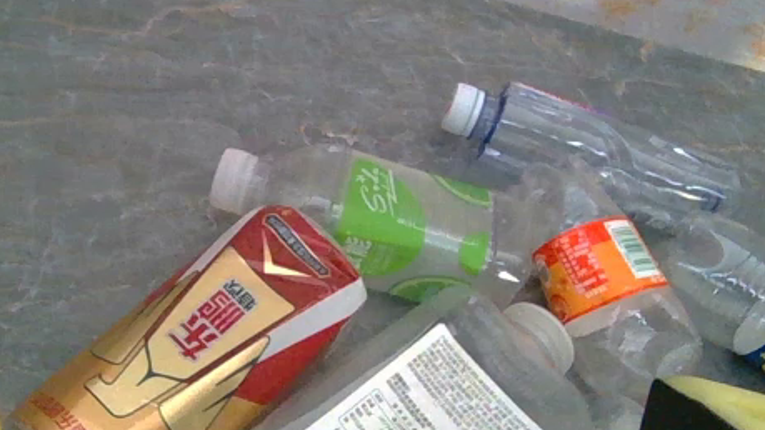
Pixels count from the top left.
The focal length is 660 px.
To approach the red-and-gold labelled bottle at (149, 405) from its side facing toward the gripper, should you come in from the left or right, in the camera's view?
Right
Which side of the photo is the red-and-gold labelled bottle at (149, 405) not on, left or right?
Right
